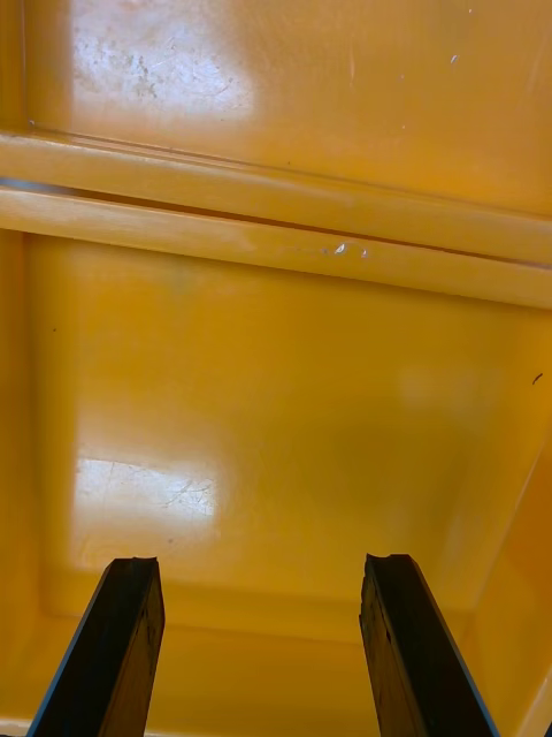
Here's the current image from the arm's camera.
How far does the camera sit from the spot at <497, 357>?
250 mm

Which is nearer in depth, the spot at <198, 707> or the spot at <109, 168>?
The spot at <109, 168>

Please report the distance between the lens and the spot at <229, 587>.
309 mm

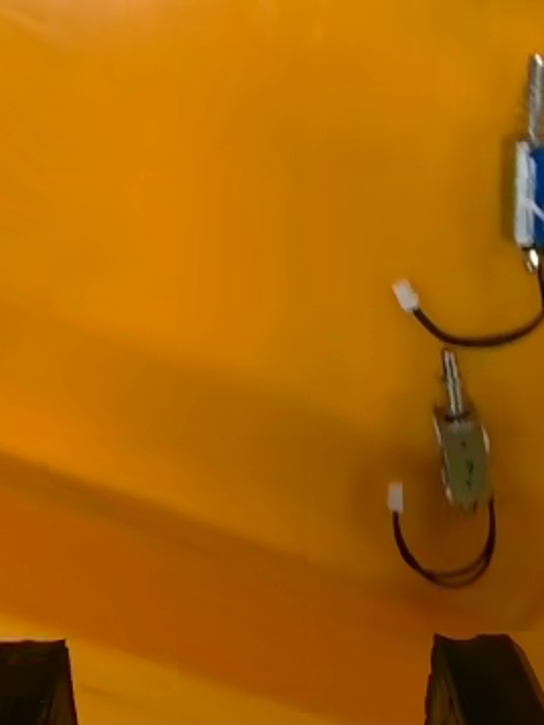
How far does the camera sit from the spot at <348, 616>?
282 mm

Please report the distance between the lens and the spot at <209, 43>.
219 mm

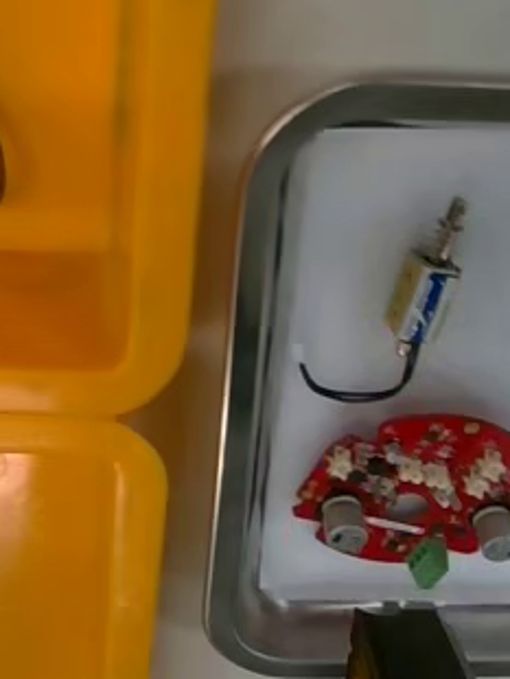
How far does the camera sit from the spot at <467, 294>?
322 mm

Please report the distance between the lens and the spot at <414, 263>.
304 mm

